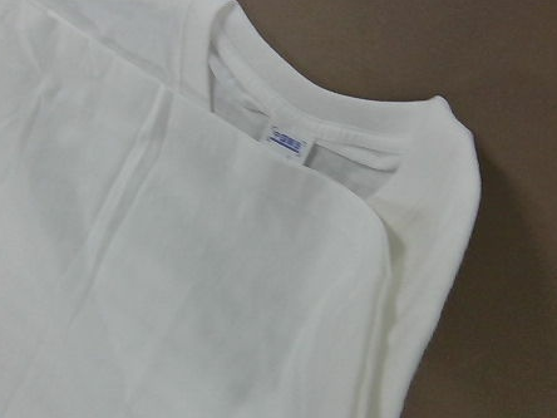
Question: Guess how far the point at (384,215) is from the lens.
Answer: 266 mm

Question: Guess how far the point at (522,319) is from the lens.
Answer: 268 mm

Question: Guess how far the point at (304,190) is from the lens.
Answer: 293 mm

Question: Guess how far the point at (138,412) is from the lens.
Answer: 359 mm

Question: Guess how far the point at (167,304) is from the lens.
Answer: 344 mm

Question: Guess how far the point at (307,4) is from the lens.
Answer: 287 mm

